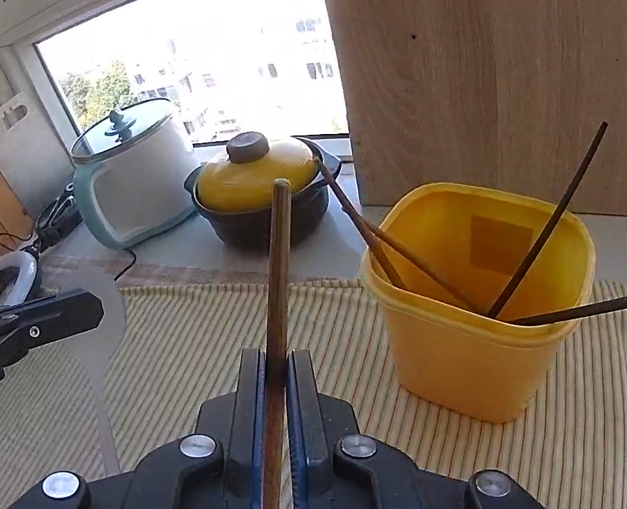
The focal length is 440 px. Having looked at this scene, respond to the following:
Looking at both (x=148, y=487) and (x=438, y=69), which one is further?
(x=438, y=69)

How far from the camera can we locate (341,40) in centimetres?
42.1

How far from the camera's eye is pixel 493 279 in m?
0.325

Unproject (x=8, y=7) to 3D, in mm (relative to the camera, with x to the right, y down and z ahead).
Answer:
(-499, -417, 513)

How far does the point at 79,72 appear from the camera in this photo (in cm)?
68.0

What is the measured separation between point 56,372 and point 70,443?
0.332 ft

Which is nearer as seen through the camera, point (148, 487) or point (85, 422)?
point (148, 487)

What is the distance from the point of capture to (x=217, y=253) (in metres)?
0.514

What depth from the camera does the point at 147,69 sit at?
2.127ft

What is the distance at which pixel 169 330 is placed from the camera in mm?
430

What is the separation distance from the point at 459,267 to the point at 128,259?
1.377ft

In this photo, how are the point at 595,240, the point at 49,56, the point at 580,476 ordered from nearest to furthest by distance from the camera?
1. the point at 580,476
2. the point at 595,240
3. the point at 49,56

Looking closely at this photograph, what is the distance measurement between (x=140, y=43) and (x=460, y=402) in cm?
67.5

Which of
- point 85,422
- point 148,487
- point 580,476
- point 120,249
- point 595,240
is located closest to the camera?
point 148,487

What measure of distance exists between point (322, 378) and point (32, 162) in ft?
2.222

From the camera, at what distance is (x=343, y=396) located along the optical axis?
340 mm

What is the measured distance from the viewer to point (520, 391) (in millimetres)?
258

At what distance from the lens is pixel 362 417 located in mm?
323

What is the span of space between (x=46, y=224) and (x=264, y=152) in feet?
1.533

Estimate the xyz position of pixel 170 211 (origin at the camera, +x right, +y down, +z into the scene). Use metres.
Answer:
(-0.197, -0.060, 0.584)

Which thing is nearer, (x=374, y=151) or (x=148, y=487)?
(x=148, y=487)

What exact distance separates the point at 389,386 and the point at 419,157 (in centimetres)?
26.4

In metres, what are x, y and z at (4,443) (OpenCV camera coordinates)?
(-0.315, 0.203, 0.341)
